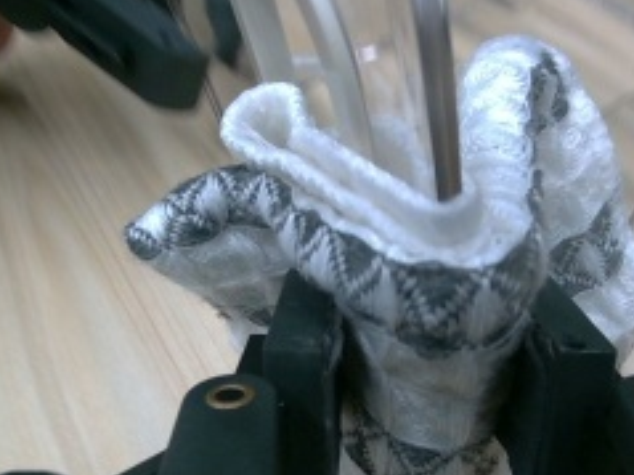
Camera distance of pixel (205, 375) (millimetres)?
159 mm.
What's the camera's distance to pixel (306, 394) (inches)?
2.8 in.
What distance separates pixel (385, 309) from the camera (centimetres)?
7.0 cm.
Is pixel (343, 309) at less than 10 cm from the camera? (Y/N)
Y.
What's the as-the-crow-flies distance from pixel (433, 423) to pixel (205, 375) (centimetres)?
9.4 cm.
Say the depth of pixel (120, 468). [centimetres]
14.7 cm.
